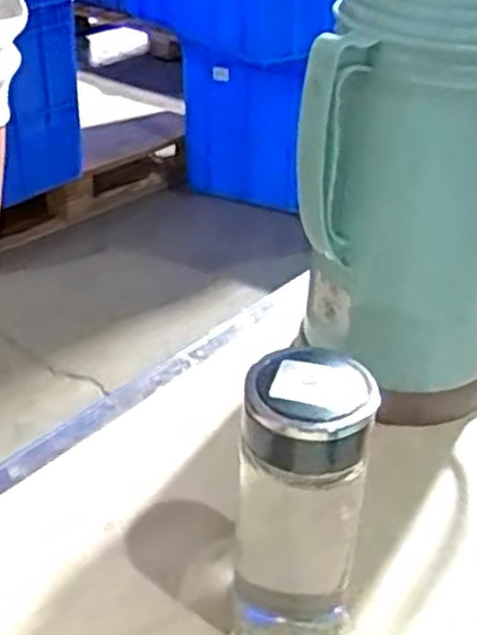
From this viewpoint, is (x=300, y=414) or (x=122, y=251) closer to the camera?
(x=300, y=414)

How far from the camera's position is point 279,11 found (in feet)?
5.75

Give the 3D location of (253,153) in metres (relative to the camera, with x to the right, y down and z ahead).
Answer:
(0.036, -0.388, 1.897)

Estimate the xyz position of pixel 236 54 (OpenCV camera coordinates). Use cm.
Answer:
(-0.4, -60.4, 183.2)

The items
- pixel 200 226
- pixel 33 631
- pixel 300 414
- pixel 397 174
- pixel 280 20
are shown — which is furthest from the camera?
pixel 200 226

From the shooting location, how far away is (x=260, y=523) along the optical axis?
1.447ft

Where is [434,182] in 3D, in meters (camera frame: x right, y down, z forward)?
(0.138, -0.095, 0.564)

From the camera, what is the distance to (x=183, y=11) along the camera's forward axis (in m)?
1.90

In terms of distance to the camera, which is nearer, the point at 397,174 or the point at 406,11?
the point at 406,11

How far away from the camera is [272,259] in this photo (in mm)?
1886

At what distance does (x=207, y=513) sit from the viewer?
556 mm

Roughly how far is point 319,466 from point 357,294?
0.750 ft

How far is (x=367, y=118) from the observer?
0.55 meters

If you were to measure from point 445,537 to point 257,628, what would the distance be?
0.14 metres

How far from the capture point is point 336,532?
41.6cm

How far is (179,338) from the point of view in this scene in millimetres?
1667

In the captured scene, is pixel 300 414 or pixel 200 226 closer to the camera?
pixel 300 414

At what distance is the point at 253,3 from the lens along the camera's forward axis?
179.1 centimetres

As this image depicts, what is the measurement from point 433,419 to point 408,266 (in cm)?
13.1

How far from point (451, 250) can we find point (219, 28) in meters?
1.42

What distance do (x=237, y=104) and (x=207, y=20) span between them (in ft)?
0.69

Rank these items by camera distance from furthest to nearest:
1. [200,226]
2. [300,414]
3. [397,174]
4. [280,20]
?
[200,226] > [280,20] > [397,174] > [300,414]

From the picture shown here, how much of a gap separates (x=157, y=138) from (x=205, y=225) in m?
0.30
